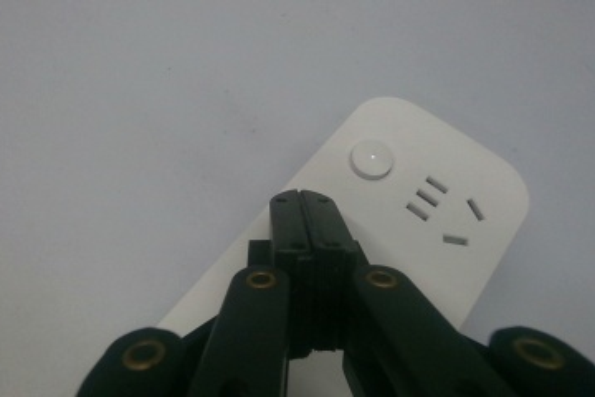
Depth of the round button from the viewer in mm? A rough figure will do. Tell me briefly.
Close to 121 mm.
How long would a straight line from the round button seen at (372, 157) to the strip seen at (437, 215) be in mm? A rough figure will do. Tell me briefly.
About 27 mm, straight-line.
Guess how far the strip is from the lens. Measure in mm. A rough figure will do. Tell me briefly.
114 mm.
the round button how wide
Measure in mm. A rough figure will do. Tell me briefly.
Somewhere near 15 mm.
